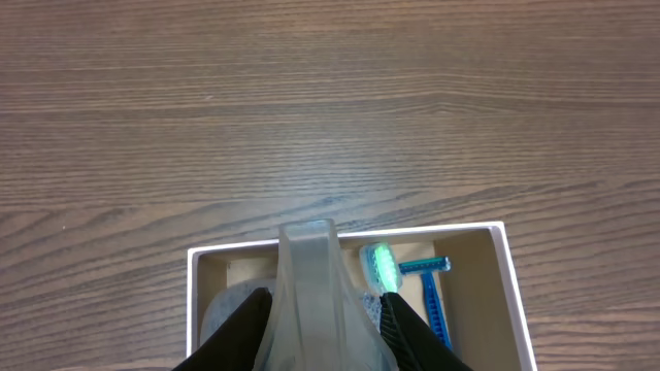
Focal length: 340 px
Q1. I need the actual distance from the surface at (422, 292) to the surface at (592, 342), not the on-screen one.
A1. Measured in 3D, the distance from the surface at (422, 292) to the surface at (592, 342) is 16 cm.

Q2. I need the actual distance from the surface at (464, 148) to the surface at (526, 104), not the on-screen one.
A2. Measured in 3D, the distance from the surface at (464, 148) to the surface at (526, 104) is 9 cm.

Q3. I need the actual distance from the surface at (140, 144) to the surface at (612, 349), not the on-screen one.
A3. Measured in 3D, the distance from the surface at (140, 144) to the surface at (612, 349) is 46 cm.

Q4. Estimate the camera's range to the surface at (422, 292).
A4. From where the picture was taken, the surface at (422, 292) is about 29 cm away.

